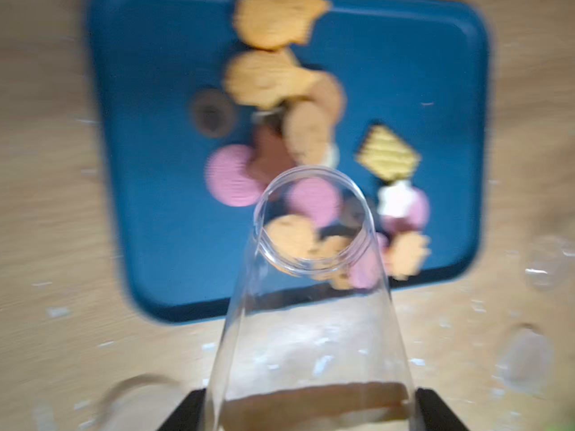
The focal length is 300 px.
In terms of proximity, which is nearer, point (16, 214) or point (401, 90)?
point (16, 214)

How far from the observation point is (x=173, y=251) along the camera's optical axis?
22.9 centimetres

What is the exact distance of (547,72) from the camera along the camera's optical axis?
288 mm

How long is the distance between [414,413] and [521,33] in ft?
1.125

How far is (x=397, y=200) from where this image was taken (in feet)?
0.836

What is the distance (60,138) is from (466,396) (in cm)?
43.1

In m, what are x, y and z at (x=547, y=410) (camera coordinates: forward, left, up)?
(0.342, -0.327, -0.230)

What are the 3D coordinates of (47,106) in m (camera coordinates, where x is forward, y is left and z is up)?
(0.207, 0.152, 0.064)

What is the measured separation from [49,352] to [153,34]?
8.64 inches

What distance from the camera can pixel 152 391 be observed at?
9.41 inches

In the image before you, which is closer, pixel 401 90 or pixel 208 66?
pixel 208 66

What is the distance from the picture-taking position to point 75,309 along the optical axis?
0.222 meters

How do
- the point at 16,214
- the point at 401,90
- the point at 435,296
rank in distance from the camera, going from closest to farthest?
the point at 16,214, the point at 401,90, the point at 435,296

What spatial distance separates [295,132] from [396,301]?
176 mm

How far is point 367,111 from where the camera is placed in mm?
251

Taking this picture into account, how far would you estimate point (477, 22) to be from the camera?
258 millimetres

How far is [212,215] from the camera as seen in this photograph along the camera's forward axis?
23.2 centimetres
